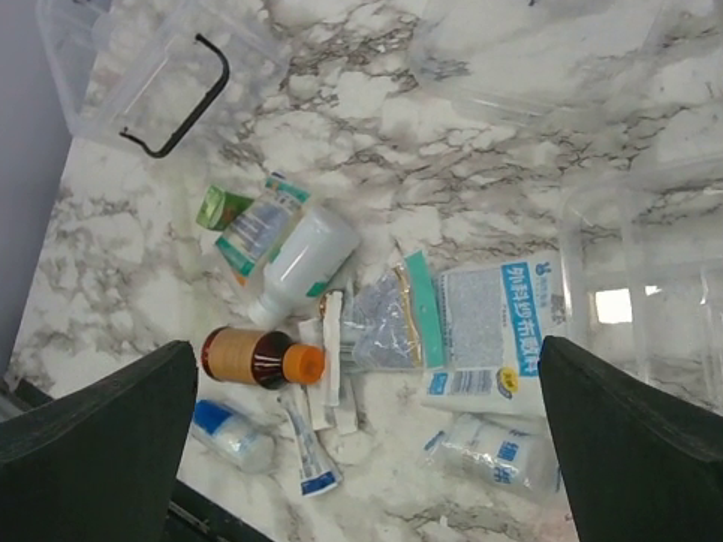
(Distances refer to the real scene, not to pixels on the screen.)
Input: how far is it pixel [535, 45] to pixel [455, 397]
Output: Around 24.3 cm
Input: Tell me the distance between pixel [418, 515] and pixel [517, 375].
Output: Around 12.3 cm
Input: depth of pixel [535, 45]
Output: Around 39.6 cm
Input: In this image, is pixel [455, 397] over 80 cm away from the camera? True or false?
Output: False
